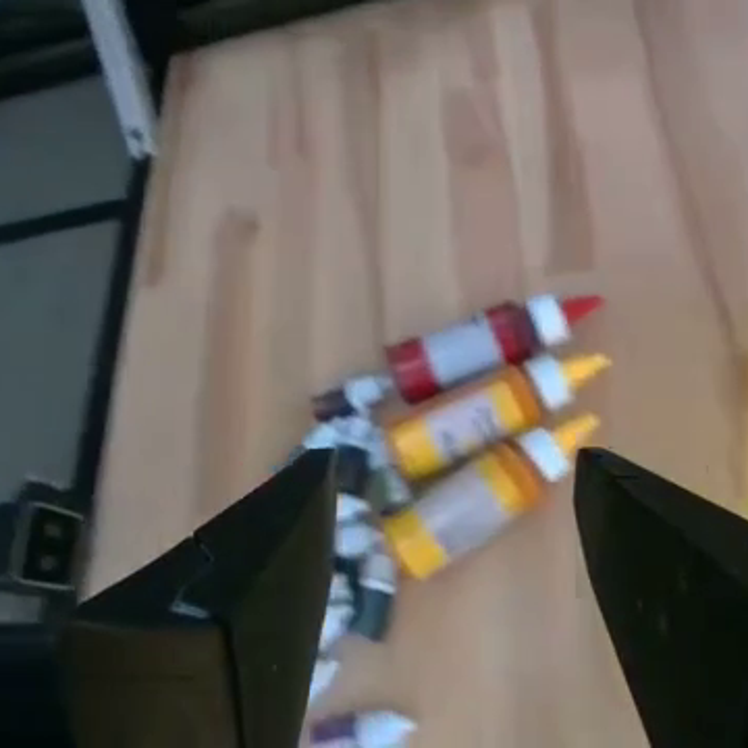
**When a scanner sweeps this picture from top to bottom, does it reach the yellow-orange bottle located at (x=485, y=495) earlier than the white cap located at (x=545, y=308)? Format: JSON**
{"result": "no"}

**If you slide a sheet of paper down over the printed photo from its top edge, which of the yellow-orange bottle located at (x=485, y=495) or the red bottle located at (x=439, y=360) gets hidden first? Format: JSON**
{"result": "the red bottle"}

